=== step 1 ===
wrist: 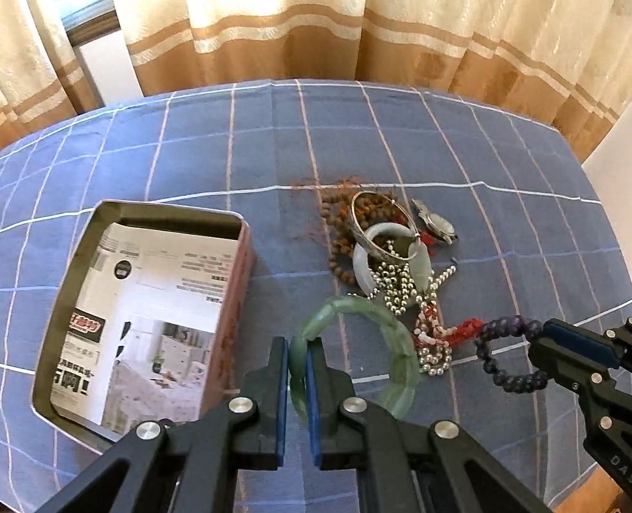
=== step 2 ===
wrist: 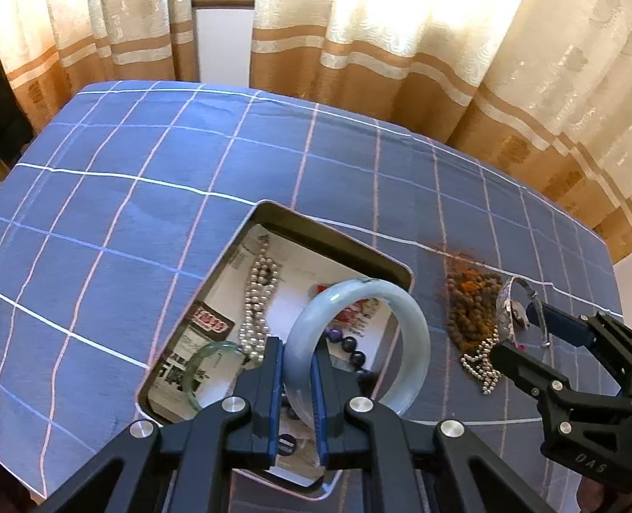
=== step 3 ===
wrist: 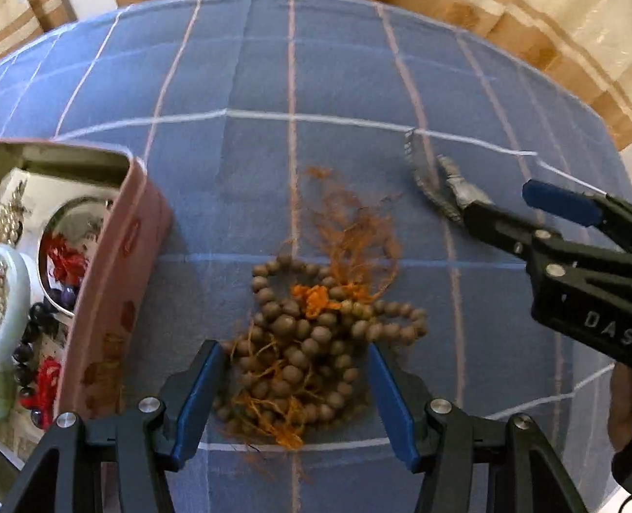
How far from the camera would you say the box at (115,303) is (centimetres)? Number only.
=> 10.5
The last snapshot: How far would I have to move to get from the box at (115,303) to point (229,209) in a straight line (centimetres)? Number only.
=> 7.4
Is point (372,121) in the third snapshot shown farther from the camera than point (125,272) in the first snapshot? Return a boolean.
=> False
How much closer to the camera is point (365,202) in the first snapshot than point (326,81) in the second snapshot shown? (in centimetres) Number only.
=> 34.2
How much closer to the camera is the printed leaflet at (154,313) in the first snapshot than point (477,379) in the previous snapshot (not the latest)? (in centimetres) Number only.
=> 3.7
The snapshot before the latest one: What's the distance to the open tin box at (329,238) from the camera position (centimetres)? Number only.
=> 26.2
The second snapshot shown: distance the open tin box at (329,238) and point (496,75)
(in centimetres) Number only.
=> 68.3
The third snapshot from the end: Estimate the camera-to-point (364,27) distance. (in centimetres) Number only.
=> 57.8
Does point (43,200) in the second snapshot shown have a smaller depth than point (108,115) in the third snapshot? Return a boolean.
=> False
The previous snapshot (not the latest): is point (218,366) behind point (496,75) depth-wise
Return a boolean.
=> False
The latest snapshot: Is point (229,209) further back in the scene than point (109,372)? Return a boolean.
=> True
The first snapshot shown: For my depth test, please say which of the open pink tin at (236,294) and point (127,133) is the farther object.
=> point (127,133)
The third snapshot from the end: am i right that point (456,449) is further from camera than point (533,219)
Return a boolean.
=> False
